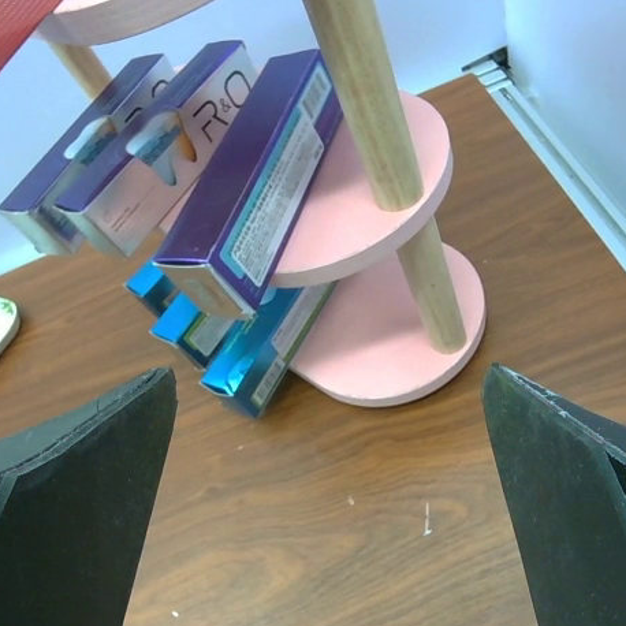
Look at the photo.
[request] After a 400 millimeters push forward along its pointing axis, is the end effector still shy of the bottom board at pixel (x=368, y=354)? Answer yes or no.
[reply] No.
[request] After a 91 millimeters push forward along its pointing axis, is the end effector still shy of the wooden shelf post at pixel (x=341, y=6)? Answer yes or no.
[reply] Yes.
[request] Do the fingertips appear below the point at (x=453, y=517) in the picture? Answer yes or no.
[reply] No.
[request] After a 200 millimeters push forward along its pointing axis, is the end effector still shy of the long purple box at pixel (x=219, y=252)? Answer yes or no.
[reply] No.
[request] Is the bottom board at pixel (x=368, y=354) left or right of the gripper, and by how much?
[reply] Right: 3.2 centimeters.
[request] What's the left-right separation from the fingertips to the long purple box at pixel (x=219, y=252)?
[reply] Left: 5.7 centimeters.
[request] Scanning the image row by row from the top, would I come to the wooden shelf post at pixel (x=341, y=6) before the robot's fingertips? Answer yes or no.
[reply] Yes.
